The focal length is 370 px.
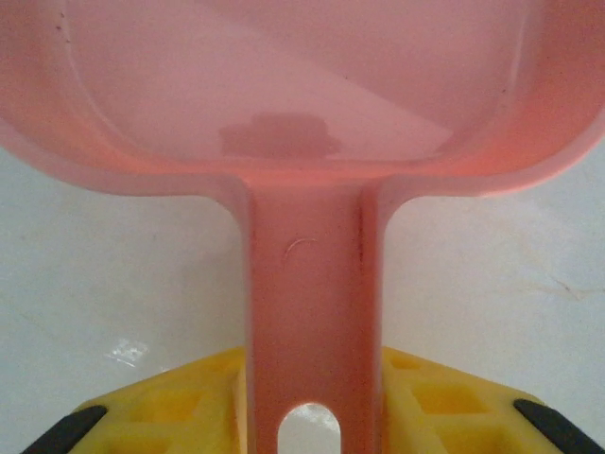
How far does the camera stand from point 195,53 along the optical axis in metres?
0.096

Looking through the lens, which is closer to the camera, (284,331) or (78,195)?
(284,331)

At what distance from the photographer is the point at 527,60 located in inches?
3.93

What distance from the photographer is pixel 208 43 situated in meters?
0.096

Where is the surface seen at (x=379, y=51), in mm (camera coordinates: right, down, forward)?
(21, -47, 99)

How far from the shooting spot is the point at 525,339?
11.2 cm

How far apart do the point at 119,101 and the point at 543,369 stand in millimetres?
145

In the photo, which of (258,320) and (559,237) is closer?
(258,320)

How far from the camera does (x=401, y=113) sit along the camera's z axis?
0.101m

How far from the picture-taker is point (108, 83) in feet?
0.312

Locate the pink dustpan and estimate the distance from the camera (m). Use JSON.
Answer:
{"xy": [302, 95], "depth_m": 0.099}

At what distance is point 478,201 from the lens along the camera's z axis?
0.348ft

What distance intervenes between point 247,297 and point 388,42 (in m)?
0.076

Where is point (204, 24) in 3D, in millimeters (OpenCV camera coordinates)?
(-25, -52, 95)

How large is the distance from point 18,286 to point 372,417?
0.316 feet

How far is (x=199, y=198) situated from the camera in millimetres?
100

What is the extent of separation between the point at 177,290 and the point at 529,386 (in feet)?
0.363
